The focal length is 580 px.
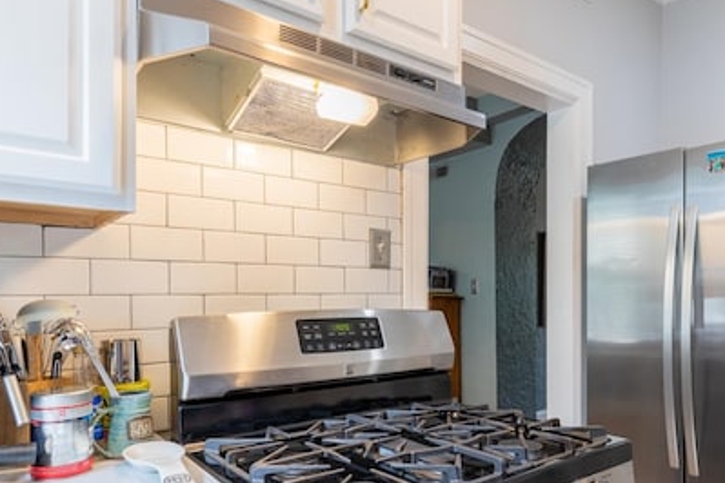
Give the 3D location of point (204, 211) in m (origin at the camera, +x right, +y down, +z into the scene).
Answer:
(-0.39, -0.07, 1.53)

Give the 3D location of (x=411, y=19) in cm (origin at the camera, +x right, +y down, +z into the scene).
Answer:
(13, -54, 145)

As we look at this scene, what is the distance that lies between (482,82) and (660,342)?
1143mm

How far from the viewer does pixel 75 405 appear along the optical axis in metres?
1.11

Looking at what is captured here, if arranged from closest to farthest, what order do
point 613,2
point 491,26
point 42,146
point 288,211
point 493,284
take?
1. point 42,146
2. point 288,211
3. point 491,26
4. point 613,2
5. point 493,284

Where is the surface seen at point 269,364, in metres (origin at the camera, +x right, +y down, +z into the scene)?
(-0.22, 0.30, 1.43)

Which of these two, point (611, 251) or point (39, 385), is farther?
point (611, 251)

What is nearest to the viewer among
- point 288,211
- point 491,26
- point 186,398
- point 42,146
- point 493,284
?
point 42,146

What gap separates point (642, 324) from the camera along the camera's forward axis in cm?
197

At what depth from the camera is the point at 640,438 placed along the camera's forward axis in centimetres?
197

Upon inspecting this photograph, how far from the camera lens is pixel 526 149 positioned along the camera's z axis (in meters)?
4.21

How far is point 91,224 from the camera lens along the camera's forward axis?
1.34m

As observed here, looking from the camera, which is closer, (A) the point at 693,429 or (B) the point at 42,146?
(B) the point at 42,146

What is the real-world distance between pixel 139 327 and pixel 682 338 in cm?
165

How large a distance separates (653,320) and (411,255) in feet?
2.95

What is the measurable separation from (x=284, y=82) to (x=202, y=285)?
21.7 inches

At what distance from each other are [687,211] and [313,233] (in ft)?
4.15

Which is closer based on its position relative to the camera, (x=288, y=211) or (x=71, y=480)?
(x=71, y=480)

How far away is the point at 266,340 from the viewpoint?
145 centimetres

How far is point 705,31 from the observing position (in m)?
2.71

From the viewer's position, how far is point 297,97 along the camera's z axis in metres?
1.37

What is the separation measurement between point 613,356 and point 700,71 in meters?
1.59

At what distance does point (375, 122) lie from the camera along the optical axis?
1.53 metres
